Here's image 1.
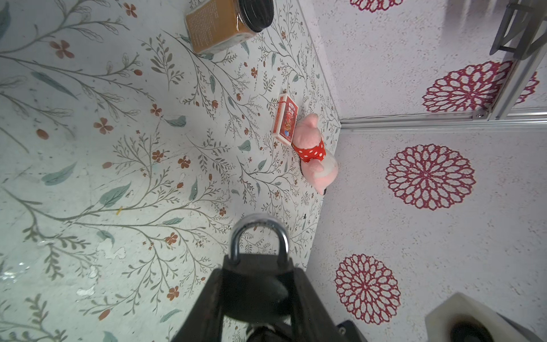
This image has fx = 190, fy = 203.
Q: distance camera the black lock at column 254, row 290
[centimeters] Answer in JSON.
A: {"result_cm": 7.9}
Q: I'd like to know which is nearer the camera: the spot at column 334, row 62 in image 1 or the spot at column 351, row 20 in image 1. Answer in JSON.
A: {"result": "spot at column 351, row 20 in image 1"}
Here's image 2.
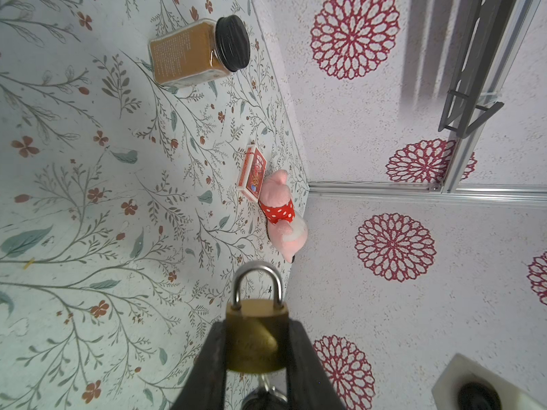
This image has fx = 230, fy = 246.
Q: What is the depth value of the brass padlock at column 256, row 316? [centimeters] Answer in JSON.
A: {"result_cm": 8.8}
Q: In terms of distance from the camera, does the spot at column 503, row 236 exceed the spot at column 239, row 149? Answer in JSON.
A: {"result": true}
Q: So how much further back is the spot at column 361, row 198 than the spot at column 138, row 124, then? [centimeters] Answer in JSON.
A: {"result_cm": 59.3}
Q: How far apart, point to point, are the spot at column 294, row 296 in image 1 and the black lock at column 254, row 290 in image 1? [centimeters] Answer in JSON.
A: {"result_cm": 1.7}
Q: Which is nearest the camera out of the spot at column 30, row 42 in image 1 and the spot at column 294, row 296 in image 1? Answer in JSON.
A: {"result": "spot at column 294, row 296 in image 1"}
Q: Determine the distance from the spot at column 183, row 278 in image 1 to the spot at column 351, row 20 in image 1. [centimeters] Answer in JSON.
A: {"result_cm": 63.9}
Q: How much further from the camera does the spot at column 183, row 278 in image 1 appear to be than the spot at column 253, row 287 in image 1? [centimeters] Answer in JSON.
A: {"result_cm": 19.6}
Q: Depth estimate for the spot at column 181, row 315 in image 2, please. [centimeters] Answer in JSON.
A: {"result_cm": 31.2}
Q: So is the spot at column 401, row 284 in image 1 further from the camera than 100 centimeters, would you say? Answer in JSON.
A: {"result": false}
